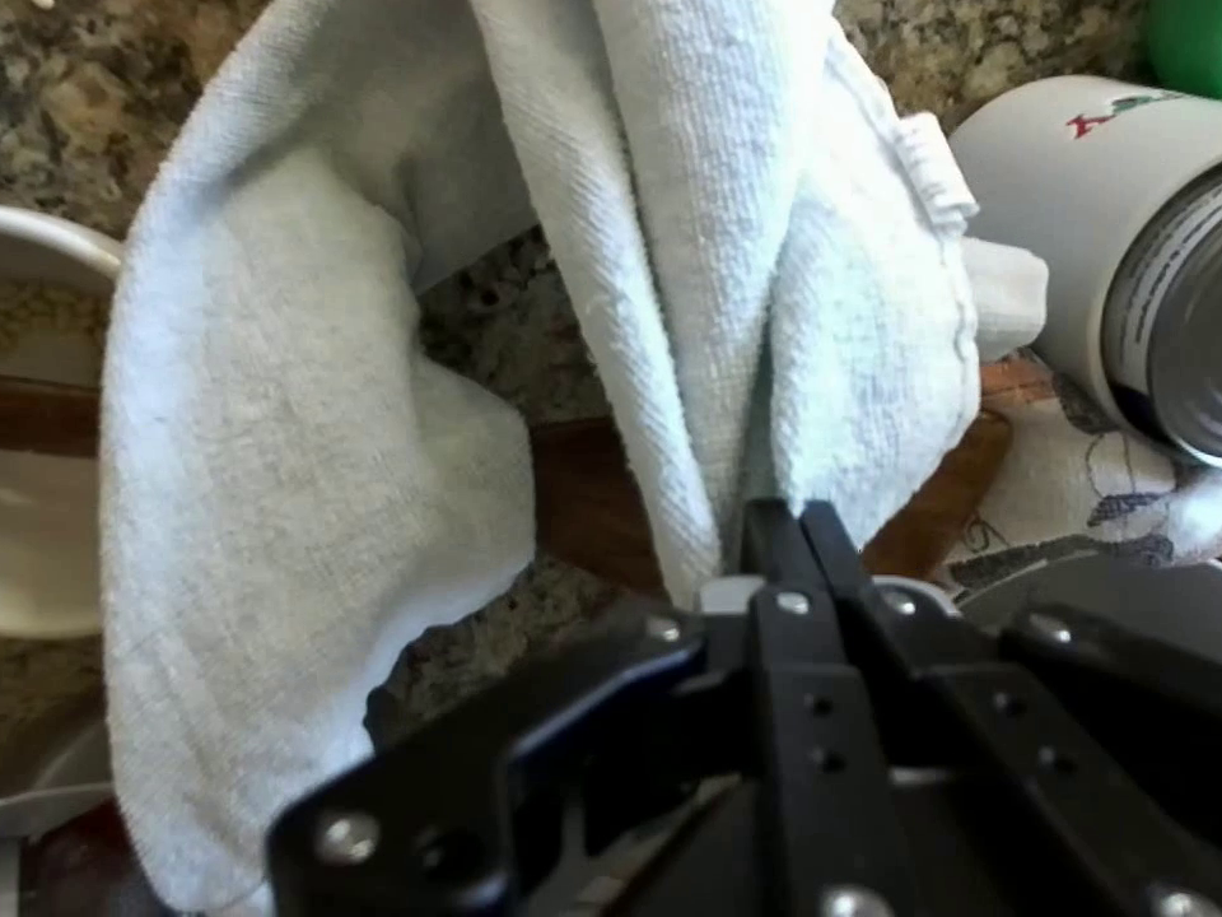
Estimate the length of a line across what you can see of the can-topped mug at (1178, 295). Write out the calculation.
Real size ~ 8.8 cm
Edges: (1151, 437), (1216, 101)
Size in pixels = sqrt((1216 - 1151)**2 + (437 - 101)**2) = 342 px
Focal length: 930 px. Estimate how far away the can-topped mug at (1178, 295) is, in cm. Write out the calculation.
Depth = focal length * real size / size in pixels = 930 * 8.8 / 342 = 23.9 cm
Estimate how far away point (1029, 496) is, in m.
0.248
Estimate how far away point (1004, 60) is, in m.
0.306
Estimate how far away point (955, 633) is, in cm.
12.0
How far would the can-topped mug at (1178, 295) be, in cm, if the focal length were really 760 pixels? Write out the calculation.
Depth = focal length * real size / size in pixels = 760 * 8.8 / 342 = 19.6 cm
